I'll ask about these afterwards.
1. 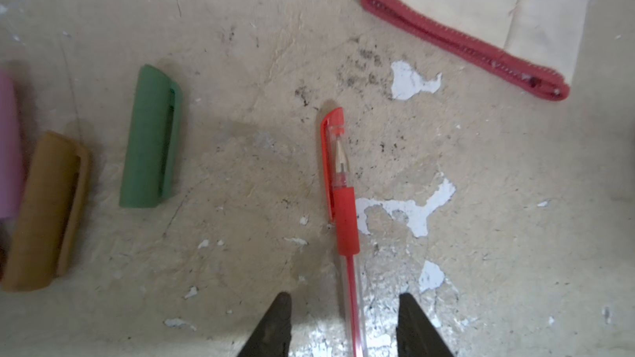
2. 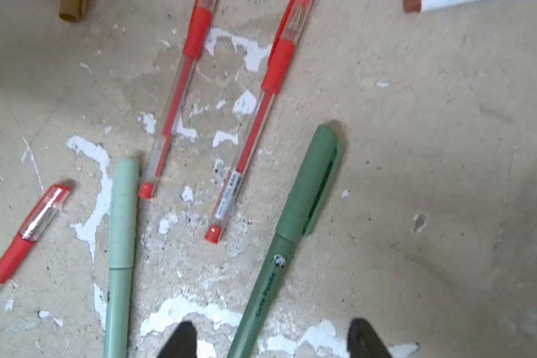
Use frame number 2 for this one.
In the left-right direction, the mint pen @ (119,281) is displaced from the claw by 79 millimeters to the left.
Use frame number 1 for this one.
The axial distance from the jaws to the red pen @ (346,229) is 35 millimeters.
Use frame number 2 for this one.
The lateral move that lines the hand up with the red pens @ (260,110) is 3 millimeters to the left.
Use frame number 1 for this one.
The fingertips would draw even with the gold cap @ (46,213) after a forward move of 23 millimeters.
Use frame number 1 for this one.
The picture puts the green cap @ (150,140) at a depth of 111 millimeters.
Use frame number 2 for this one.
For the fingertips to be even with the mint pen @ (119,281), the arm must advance 78 millimeters.
